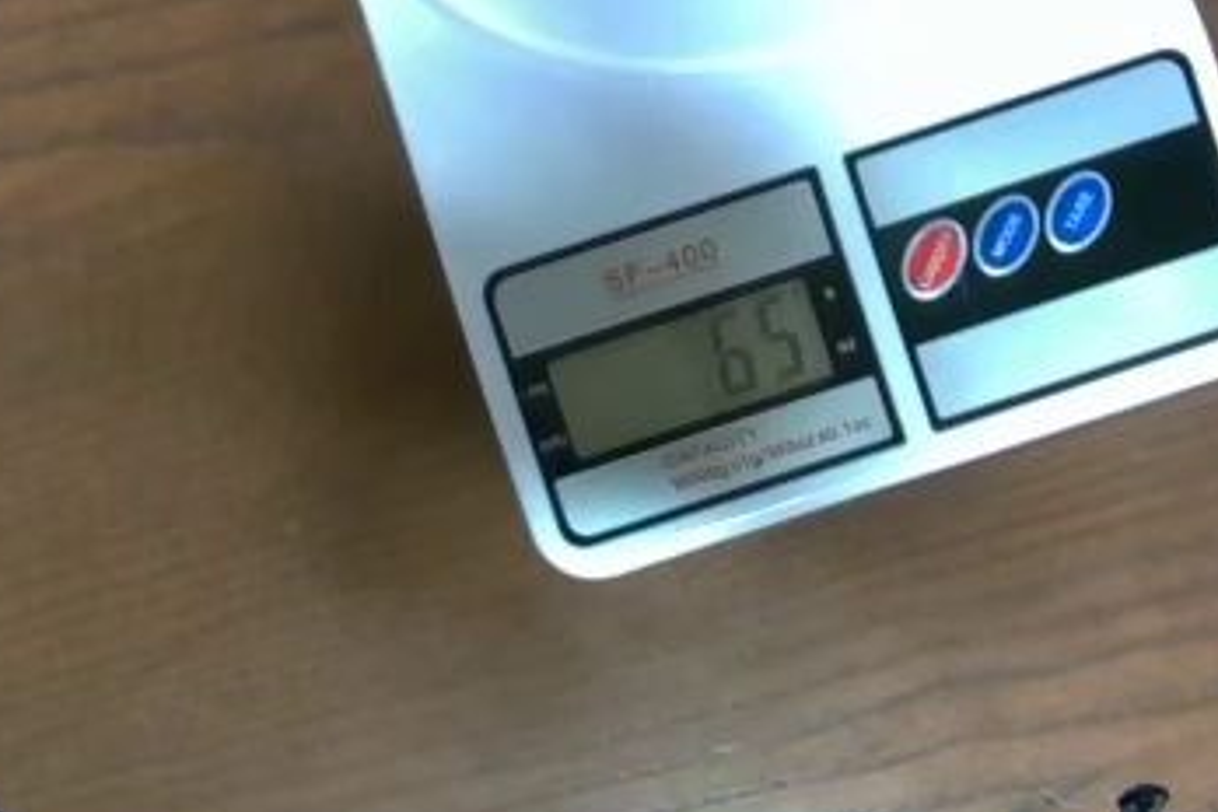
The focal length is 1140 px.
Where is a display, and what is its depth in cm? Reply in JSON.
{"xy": [729, 358], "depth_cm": 21.7}
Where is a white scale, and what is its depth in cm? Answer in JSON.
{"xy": [817, 106], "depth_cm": 21.6}
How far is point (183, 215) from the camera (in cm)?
24.6
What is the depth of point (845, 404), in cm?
21.7
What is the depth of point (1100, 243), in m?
0.21
